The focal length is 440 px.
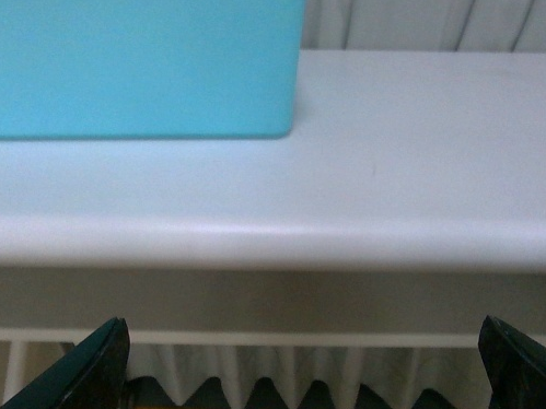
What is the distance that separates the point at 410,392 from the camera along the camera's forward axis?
0.836 m

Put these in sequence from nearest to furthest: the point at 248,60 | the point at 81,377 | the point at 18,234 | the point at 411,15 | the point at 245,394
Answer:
the point at 81,377, the point at 18,234, the point at 248,60, the point at 411,15, the point at 245,394

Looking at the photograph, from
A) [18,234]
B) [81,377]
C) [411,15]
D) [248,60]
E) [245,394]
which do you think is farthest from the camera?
[245,394]

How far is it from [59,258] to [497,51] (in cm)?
62.7

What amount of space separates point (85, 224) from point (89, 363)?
0.167 m

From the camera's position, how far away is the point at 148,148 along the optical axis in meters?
0.303

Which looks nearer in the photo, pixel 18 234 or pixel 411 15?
pixel 18 234

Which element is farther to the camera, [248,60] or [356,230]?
[248,60]

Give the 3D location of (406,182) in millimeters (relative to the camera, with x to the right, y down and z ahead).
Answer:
(85, -14, 283)

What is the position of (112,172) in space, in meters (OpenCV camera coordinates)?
(-0.103, -0.021, 0.277)

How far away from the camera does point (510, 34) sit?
0.583m

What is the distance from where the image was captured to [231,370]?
816 millimetres

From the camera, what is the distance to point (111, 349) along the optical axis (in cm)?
8.6

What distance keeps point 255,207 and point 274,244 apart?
1.15 inches

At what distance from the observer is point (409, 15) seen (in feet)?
1.902

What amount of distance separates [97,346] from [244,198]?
0.179 m

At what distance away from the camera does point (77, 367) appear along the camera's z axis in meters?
0.076

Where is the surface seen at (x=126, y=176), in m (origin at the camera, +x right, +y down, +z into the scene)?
(-0.092, -0.017, 0.273)

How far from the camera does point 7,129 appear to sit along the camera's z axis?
11.86 inches

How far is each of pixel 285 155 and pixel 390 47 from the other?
395 mm

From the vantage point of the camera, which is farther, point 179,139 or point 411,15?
point 411,15

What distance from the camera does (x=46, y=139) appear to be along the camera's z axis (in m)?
0.307

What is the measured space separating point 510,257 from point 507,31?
45.7 centimetres
